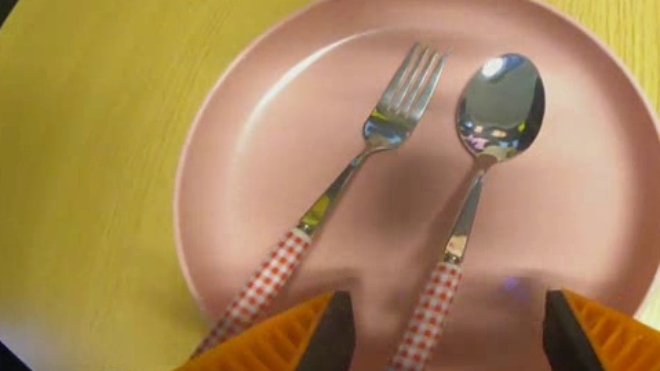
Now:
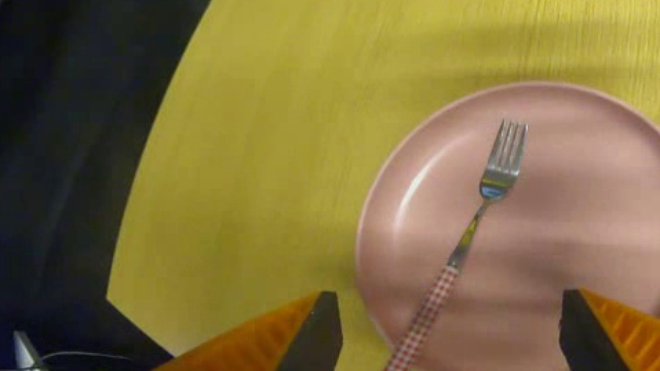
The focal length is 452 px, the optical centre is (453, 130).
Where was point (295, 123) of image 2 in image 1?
[140, 31]
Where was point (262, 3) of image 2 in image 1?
out of view
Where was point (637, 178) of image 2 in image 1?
[580, 120]
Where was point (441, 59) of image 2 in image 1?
out of view
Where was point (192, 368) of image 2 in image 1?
on the gripper
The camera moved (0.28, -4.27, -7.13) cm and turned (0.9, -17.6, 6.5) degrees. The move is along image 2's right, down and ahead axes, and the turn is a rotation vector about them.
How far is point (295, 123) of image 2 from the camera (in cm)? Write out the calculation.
Same point in image 1: (140, 31)
Lens distortion: too large to triangulate
Depth by eye ≈ 35.4 cm
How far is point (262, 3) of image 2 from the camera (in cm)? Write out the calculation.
Same point in image 1: out of view, so can't triangulate
Depth by eye ≈ 45.1 cm
